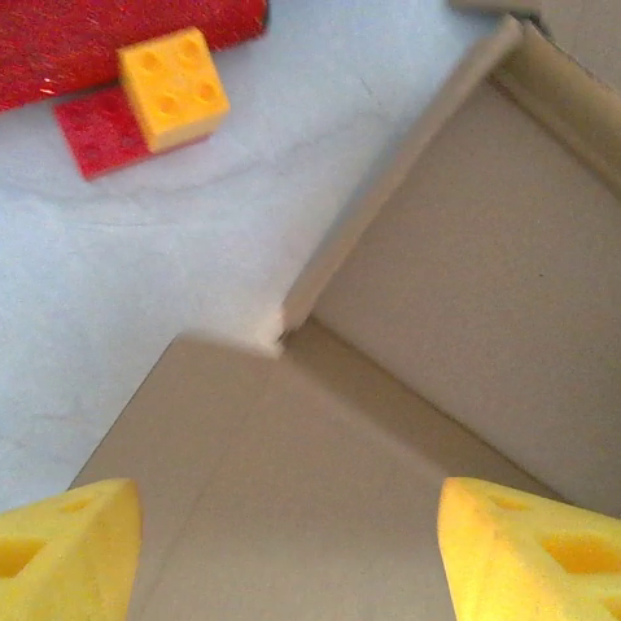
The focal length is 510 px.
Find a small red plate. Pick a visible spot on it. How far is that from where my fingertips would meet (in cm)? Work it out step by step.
Where the fingertips would meet: at (290, 505), depth ≈ 9.3 cm
Small red plate: at (92, 134), depth ≈ 22.1 cm
Forward = object depth - fingertip depth = 22.1 - 9.3 = 12.8 cm
Right of the fingertips ≈ -8.5 cm
Down from the fingertips ≈ -11.3 cm
Straight-line distance = √(forward² + right² + down²) = √(12.8² + (-8.5)² + (-11.3)²) = 19.1 cm
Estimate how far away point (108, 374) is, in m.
0.25
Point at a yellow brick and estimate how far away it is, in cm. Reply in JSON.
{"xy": [176, 104], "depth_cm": 19.2}
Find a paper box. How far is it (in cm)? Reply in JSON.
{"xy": [502, 298], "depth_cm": 31.5}
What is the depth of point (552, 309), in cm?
32.6
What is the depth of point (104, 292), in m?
0.25
